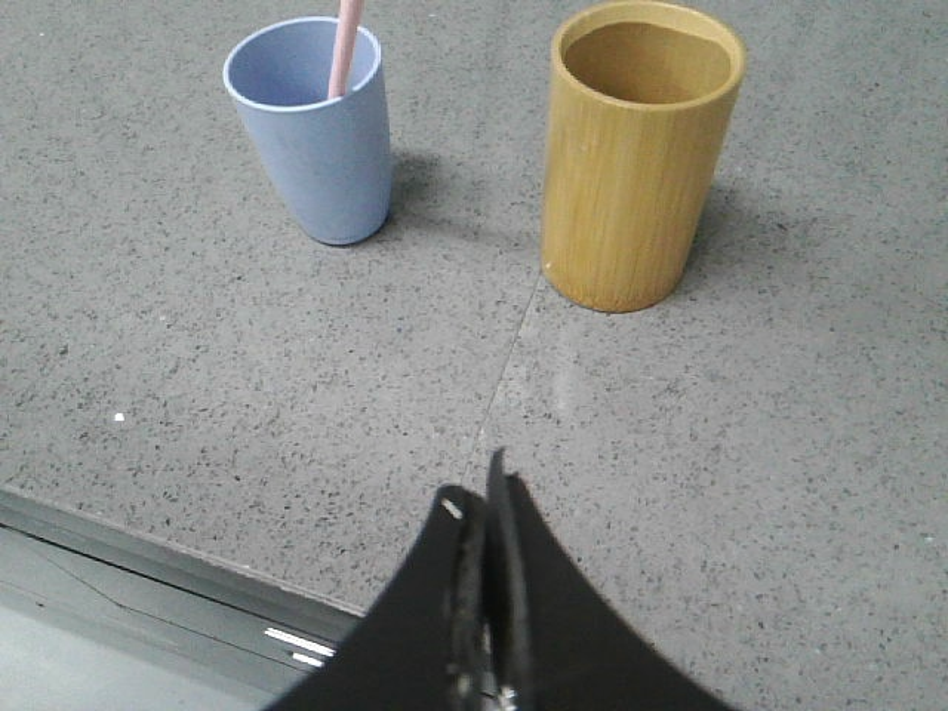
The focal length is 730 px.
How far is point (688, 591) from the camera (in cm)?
30.7
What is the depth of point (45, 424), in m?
0.372
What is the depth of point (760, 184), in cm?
44.8
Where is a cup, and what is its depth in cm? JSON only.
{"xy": [313, 132], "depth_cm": 35.0}
